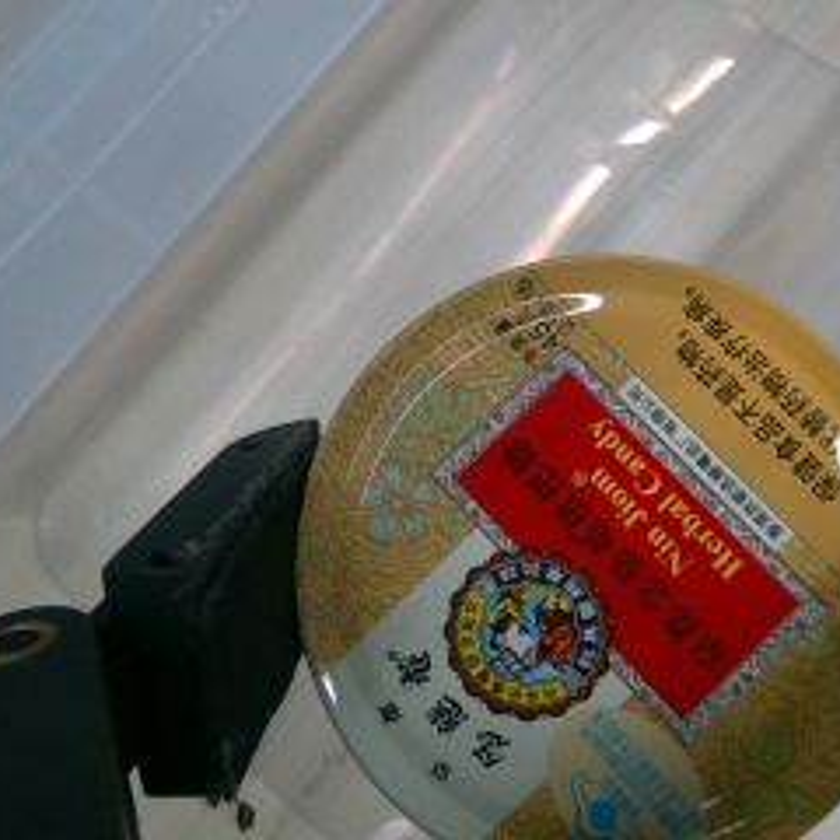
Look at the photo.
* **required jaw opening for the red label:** 0.014 m
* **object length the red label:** 0.034 m
